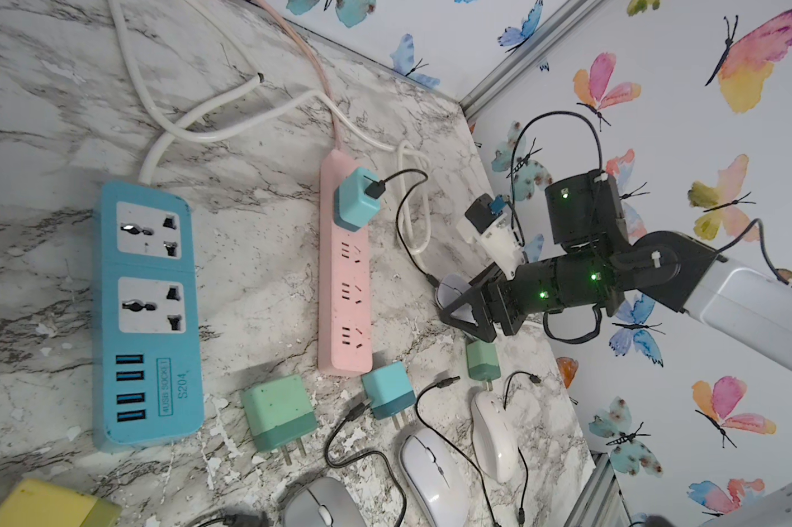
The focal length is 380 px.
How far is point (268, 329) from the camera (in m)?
0.319
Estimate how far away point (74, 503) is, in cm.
18.9
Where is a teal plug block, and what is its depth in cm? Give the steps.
Location: (356, 208)
Endpoints: (340, 184), (373, 216)
Span in pixels = √((373 - 340)² + (216 - 184)²) = 46 px
True span ≈ 4.5 cm
Depth = focal length · true span / span in pixels = 380 · 4.5 / 46 = 37.2 cm
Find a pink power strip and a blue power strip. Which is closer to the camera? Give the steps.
Pink power strip: pixel (345, 341), depth ≈ 34.2 cm
Blue power strip: pixel (147, 345), depth ≈ 23.0 cm
Depths: 23.0 < 34.2
Answer: blue power strip
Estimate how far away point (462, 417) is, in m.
0.472
